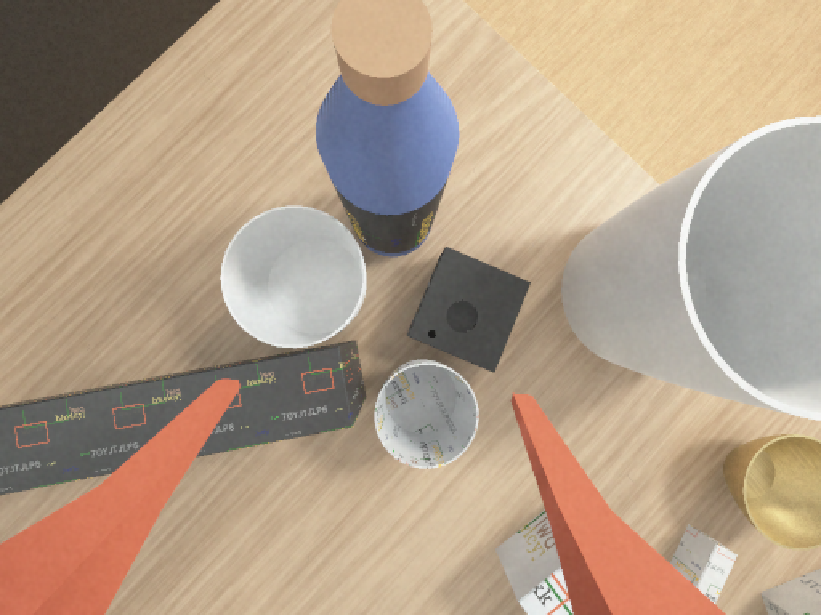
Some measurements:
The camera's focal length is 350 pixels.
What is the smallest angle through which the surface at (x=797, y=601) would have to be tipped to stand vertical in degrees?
approx. 0°
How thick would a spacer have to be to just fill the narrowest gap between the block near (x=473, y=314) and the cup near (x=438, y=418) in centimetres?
approx. 0.8 centimeters
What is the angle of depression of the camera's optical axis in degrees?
approx. 87°
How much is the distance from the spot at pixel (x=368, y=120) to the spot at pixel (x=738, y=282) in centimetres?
approx. 30.0 centimeters
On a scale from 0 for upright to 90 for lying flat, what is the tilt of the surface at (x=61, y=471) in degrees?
approx. 90°
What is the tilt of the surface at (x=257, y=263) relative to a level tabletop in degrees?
approx. 84°
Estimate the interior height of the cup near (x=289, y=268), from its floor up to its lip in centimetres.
approx. 5.8 centimeters
